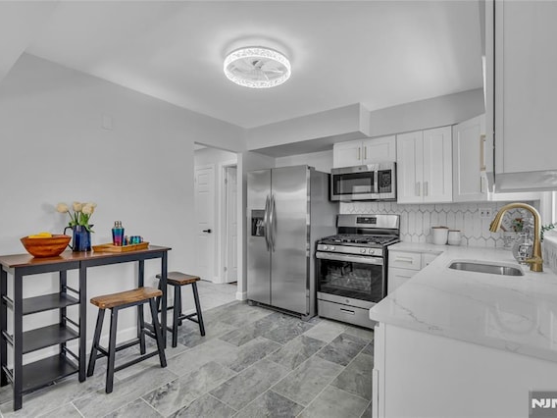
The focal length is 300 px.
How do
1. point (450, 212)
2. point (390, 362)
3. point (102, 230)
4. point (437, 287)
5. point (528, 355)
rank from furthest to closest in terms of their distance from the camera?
point (450, 212), point (102, 230), point (437, 287), point (390, 362), point (528, 355)

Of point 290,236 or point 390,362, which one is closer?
point 390,362

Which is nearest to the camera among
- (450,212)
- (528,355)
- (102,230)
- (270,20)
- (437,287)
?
(528,355)

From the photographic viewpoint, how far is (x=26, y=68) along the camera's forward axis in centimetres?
231

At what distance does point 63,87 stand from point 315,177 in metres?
2.56

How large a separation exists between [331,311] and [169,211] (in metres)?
2.13

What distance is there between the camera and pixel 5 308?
7.07ft

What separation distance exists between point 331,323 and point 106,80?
3.34 m

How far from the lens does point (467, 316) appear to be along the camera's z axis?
1.05 metres

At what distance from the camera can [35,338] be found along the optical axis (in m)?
2.14

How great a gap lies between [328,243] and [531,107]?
2822 mm

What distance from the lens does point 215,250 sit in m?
5.28

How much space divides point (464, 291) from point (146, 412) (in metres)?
1.93

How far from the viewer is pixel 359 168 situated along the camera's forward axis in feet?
11.7

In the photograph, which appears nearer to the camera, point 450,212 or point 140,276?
point 140,276

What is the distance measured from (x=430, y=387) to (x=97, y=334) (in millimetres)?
2202

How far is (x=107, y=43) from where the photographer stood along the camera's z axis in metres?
2.19

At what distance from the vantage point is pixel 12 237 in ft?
7.34

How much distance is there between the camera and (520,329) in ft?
3.11

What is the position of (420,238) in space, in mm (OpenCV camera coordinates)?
(1653, 349, 3546)

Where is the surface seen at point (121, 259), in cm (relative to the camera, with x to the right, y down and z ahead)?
(-124, 40, 239)

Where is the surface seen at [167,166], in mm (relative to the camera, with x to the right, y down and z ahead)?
(-1206, -462, 3285)

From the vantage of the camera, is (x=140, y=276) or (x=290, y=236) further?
(x=290, y=236)
